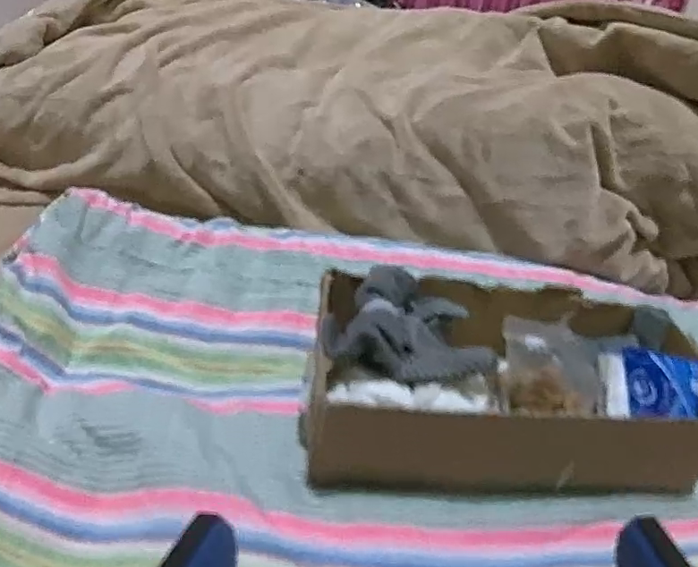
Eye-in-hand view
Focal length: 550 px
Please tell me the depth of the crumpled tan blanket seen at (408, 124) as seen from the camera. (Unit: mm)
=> Roughly 513 millimeters from the viewpoint.
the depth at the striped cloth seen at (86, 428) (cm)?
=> Roughly 29.1 centimeters from the viewpoint.
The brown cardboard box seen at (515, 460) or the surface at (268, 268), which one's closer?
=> The brown cardboard box seen at (515, 460), by the look of it.
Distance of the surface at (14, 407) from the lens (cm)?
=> The camera is 28.5 centimeters from the surface at (14, 407).
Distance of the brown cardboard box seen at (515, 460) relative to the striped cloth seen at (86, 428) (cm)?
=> The distance is about 24.7 centimeters.
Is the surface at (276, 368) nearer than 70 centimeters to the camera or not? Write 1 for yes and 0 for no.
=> 1
